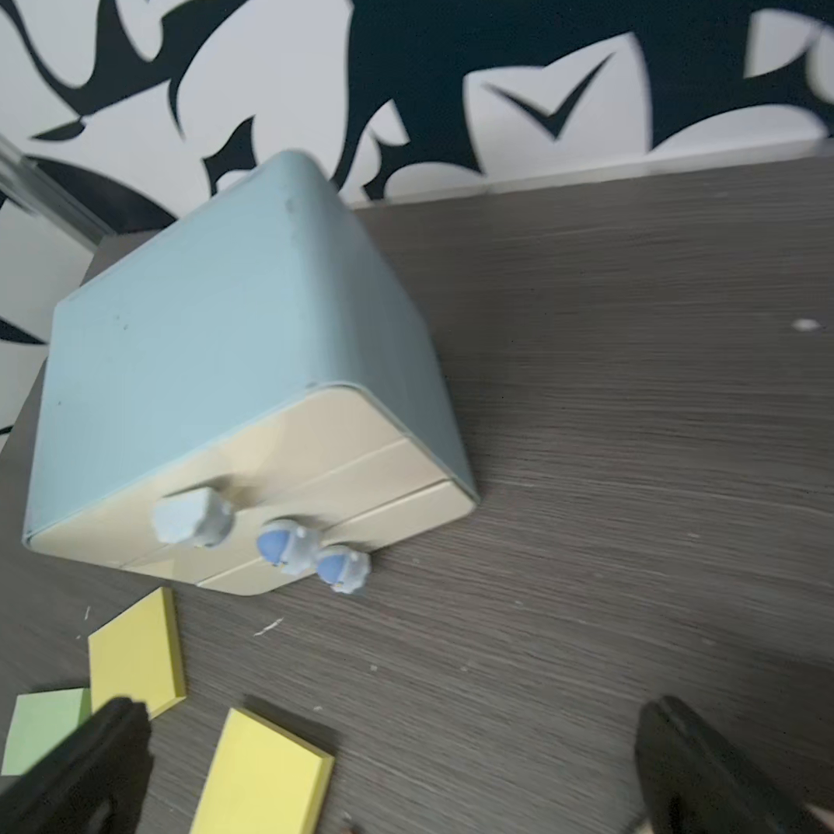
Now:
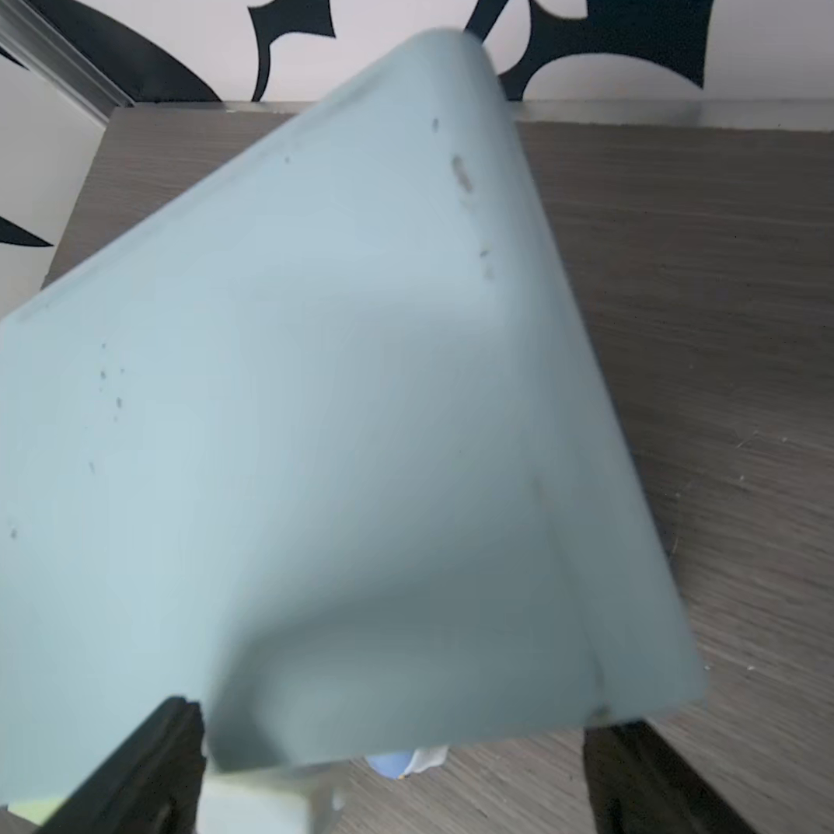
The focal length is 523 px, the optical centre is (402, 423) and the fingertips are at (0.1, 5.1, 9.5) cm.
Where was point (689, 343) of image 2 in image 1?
[484, 311]
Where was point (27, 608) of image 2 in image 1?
[74, 434]
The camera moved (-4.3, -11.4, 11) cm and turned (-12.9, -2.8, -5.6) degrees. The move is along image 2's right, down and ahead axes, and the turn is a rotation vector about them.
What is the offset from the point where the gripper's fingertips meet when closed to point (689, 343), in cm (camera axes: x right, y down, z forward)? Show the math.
In image 1: (484, 311)
Lens distortion: small
Corrected for the turn = (484, 311) rotated by (12.9, 2.8, 5.6) degrees = (535, 189)
Shift in x = 535 - 689 = -154 px
Pixels from centre = 535 - 402 = 133 px
Depth = (focal length · move right - pixels from centre · move ahead) / shift = (523 · (-4.3) - 133 · 11) / (-154) = (-2248.9 - 1463) / (-154) = -3711.9 / (-154) = 24.1 cm
Right of the camera ≈ 13.3 cm
Down from the camera ≈ -3.4 cm
Offset = (right, down, depth) - fingertips = (13.3, -3.4, 24.1) - (0.1, 5.1, 9.5) = (13.2, -8.5, 14.6) cm
Between the fingers? no
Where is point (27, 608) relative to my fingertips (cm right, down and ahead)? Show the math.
In image 1: (74, 434)
Lens distortion: small
Corrected for the turn = (74, 434) rotated by (12.9, 2.8, 5.6) degrees = (106, 285)
Shift in y = 285 - 608 = -323 px
Pixels from centre = 285 - 423 = -138 px
Depth = (focal length · move down - pixels from centre · move ahead) / shift = (523 · (-11.4) - (-138) · 11) / (-323) = (-5962.2 - (-1518)) / (-323) = -4444.2 / (-323) = 13.8 cm
Right of the camera ≈ -9.9 cm
Down from the camera ≈ 4.5 cm
Offset = (right, down, depth) - fingertips = (-9.9, 4.5, 13.8) - (0.1, 5.1, 9.5) = (-10.0, -0.6, 4.3) cm
Between the fingers? no
